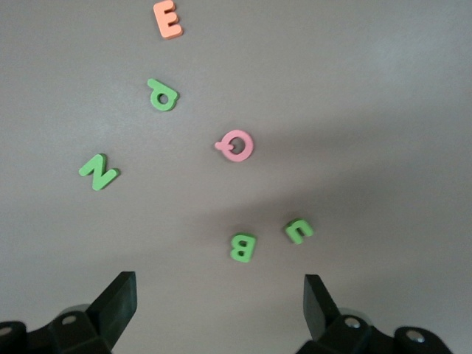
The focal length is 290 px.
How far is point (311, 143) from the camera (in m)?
0.306
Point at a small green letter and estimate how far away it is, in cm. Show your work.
Location: (243, 243)
Endpoints: (238, 261), (245, 233)
Apparent size = sqrt((245 - 238)^2 + (261 - 233)^2) = 29 px
Actual size: about 3.4 cm
Depth = focal length * actual size / apparent size = 290 * 3.4 / 29 = 34.0 cm
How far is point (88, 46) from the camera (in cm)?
28.4
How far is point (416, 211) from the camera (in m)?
0.322
